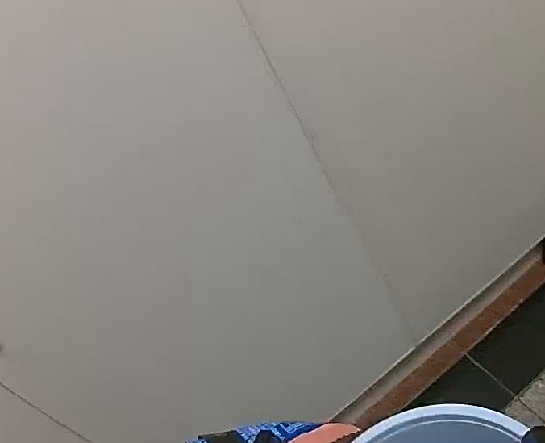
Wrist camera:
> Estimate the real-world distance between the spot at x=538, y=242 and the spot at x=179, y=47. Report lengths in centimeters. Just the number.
62.9
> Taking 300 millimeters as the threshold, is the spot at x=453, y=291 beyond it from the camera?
yes
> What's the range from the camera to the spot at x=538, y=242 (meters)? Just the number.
0.719
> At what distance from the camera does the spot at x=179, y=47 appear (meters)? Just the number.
0.378
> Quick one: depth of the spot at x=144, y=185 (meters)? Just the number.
0.416
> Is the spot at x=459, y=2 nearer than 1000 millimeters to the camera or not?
yes
